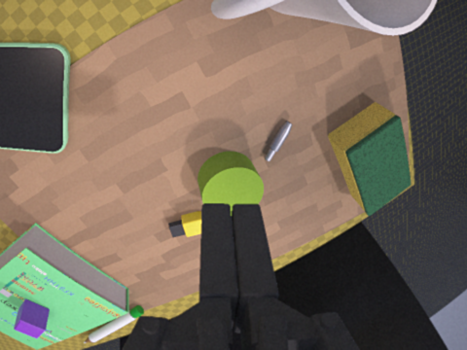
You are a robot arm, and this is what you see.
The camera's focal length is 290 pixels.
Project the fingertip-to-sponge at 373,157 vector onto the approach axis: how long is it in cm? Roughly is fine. 10 centimetres
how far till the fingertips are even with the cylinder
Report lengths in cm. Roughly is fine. 9 centimetres
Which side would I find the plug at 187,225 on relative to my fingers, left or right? Left
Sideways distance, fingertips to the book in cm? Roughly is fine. 16 centimetres to the left
